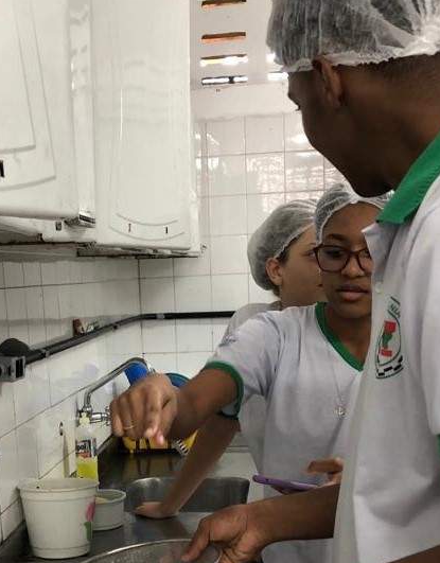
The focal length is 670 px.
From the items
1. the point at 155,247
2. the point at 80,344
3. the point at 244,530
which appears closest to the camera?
the point at 244,530

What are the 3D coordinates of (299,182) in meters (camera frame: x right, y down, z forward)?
(0.38, -0.47, 3.24)

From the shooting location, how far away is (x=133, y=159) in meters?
1.54

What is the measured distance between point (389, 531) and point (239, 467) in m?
1.83

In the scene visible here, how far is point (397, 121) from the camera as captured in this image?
2.46 feet

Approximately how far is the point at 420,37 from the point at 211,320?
2.64 meters

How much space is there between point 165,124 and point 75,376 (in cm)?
92

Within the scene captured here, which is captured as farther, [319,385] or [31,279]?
[31,279]

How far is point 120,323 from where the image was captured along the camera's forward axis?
288 centimetres

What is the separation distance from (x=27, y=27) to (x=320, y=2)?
0.36 meters

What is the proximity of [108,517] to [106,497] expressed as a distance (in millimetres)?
61

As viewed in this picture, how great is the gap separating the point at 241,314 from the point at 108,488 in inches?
32.3

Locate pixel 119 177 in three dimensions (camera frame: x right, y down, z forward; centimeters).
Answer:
(-22, -23, 147)

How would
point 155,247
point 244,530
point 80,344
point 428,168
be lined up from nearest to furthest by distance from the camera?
point 428,168
point 244,530
point 155,247
point 80,344

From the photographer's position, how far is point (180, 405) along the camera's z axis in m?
1.25

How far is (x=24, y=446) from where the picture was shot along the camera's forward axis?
171 cm

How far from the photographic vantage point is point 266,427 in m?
1.51

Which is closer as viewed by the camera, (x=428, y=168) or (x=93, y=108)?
(x=428, y=168)

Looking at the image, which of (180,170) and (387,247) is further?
(180,170)

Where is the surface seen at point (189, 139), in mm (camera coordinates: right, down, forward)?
(-85, -393, 1866)

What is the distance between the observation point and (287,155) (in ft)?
10.6

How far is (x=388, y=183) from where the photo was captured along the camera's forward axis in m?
0.82

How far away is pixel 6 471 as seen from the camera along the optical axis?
1596 millimetres
